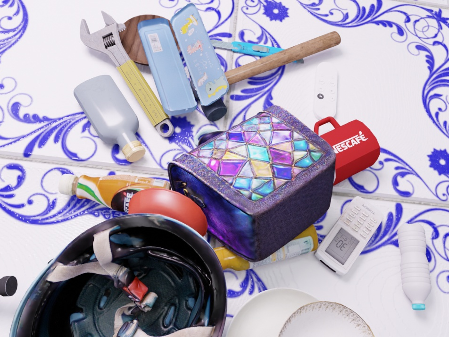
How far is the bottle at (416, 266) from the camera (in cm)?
70.1
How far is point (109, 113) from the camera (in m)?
0.71
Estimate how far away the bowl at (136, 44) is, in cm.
82.4
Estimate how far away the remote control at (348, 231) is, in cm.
71.8
